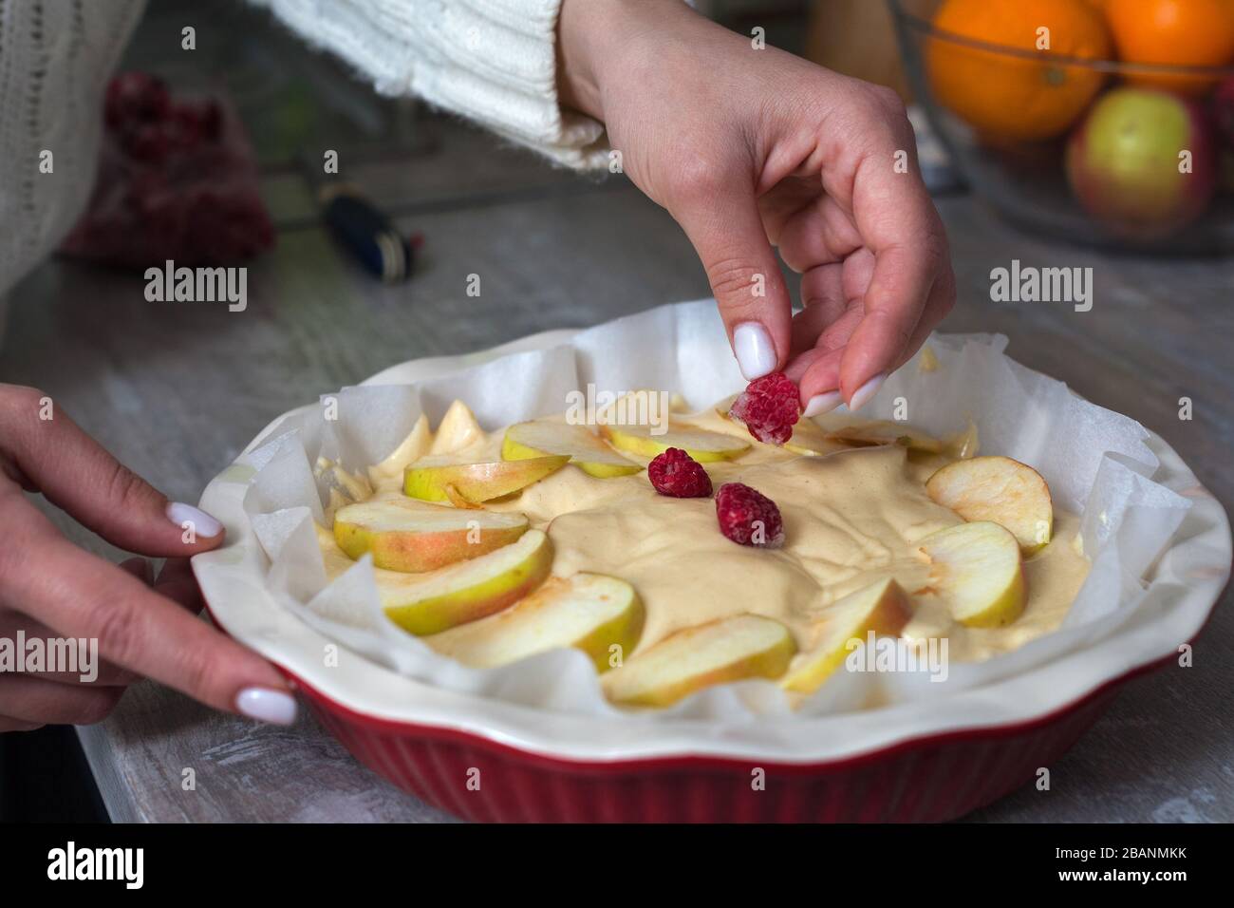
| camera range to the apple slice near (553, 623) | 533mm |
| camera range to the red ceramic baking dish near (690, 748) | 469mm |
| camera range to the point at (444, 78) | 773mm |
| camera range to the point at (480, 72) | 747mm |
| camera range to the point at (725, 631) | 526mm |
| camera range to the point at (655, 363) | 696mm |
